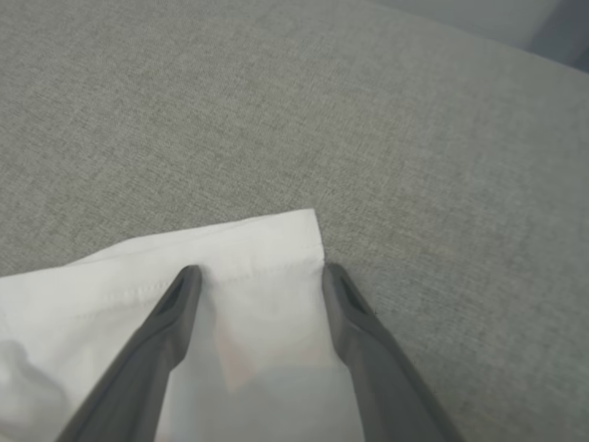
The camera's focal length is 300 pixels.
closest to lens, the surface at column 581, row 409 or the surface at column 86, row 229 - the surface at column 581, row 409
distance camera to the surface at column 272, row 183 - 10.5 cm
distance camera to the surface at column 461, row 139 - 10.8 cm
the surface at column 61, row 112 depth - 12.2 cm
